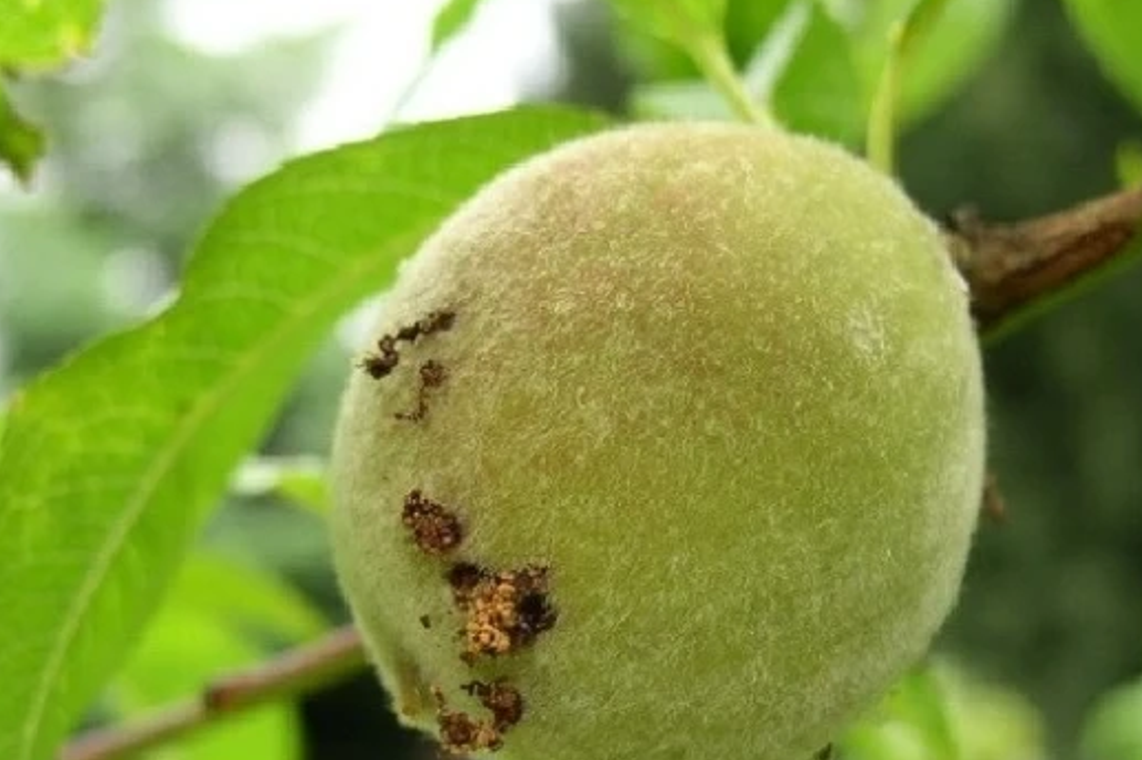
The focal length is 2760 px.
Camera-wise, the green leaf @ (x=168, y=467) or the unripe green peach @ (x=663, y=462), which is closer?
the unripe green peach
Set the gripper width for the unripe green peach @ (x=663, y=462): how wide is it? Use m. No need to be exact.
Close to 0.04 meters.
